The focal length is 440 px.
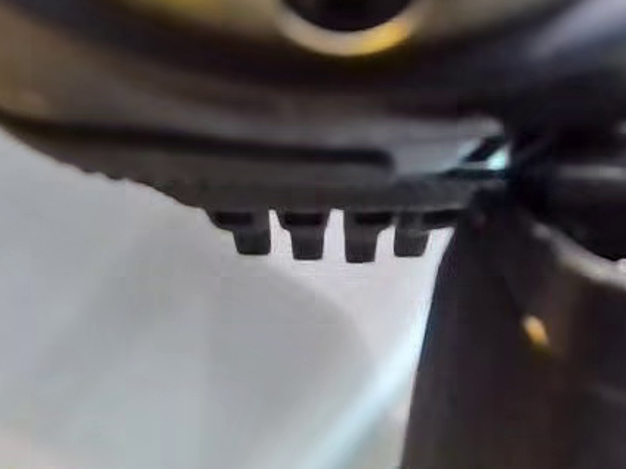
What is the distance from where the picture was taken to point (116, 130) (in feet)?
0.151

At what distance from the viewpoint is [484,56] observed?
1.57 inches

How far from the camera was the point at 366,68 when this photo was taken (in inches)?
1.61

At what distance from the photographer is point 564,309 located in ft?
0.148

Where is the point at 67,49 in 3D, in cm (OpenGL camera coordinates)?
(-2.1, 1.6, -4.1)

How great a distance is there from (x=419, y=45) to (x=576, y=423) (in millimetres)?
43

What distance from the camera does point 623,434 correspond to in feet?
0.148

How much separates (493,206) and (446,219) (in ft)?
0.098

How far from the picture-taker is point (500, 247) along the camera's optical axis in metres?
0.051

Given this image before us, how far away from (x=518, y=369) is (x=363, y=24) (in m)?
0.041

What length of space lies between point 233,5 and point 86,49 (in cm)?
1.3

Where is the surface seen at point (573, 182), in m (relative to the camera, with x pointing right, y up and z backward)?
(0.027, 0.005, -0.045)

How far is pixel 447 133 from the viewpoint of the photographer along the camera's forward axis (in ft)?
0.145

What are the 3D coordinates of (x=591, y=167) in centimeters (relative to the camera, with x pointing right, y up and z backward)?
(2.8, 0.7, -4.4)

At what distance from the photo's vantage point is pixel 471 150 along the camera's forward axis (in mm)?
47

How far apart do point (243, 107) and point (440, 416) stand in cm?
4.9

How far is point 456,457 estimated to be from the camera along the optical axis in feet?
0.194
